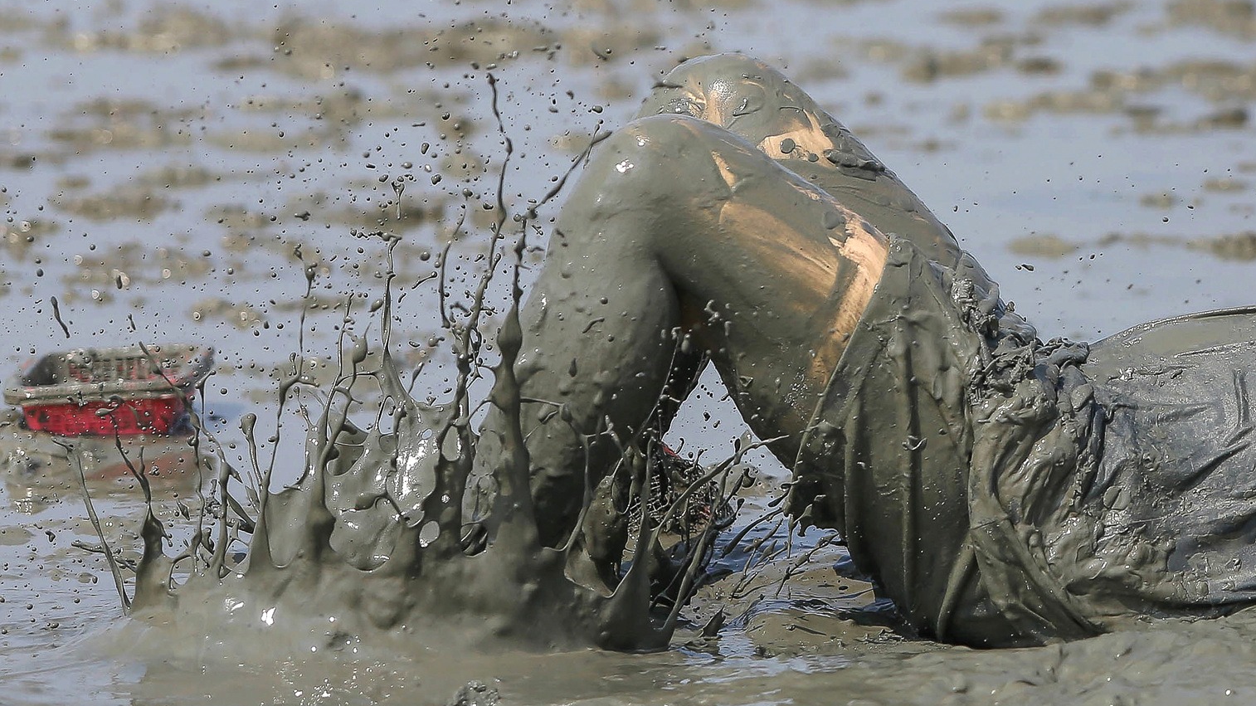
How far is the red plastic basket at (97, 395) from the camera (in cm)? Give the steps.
Endpoints: (7, 390), (199, 390)
True size ≈ 36.0 cm
Size in the image = 199 - 7 = 192 px
Focal length ≈ 6430 px
Distance = focal length × true size / size in the image = 6430 × 36.0 / 192 = 1205.6 cm
